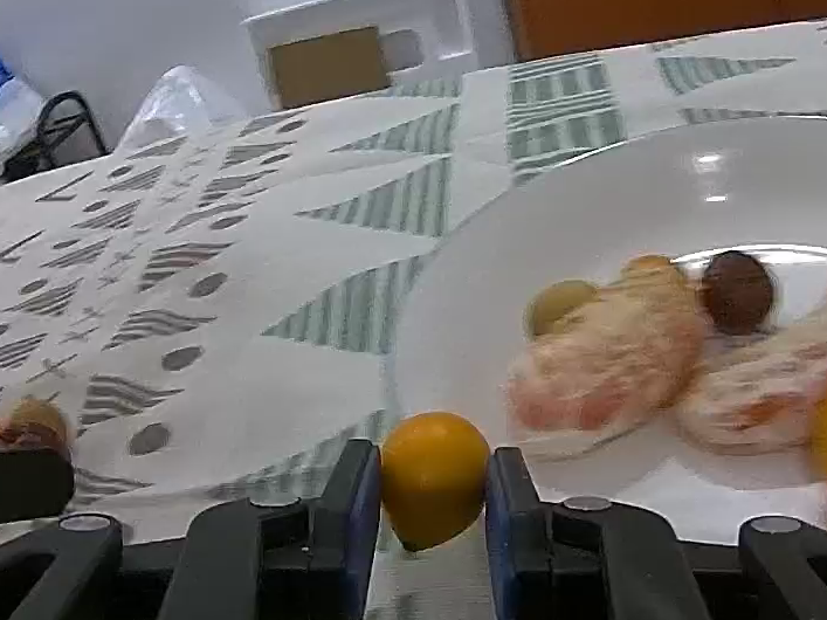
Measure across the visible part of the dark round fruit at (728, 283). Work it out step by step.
Physical size ≈ 2.5 cm
Endpoints: (708, 263), (764, 319)
Size in the image = √((764 - 708)² + (319 - 263)²) = 79 px
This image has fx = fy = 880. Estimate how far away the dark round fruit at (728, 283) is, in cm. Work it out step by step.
Distance from the camera = focal length × physical size / size in the image = 880 × 2.5 / 79 = 27.8 cm
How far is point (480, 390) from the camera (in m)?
0.253
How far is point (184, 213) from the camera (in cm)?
46.6
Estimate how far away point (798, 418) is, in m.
0.209
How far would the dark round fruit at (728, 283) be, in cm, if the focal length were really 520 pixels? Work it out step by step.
Distance from the camera = focal length × physical size / size in the image = 520 × 2.5 / 79 = 16.5 cm
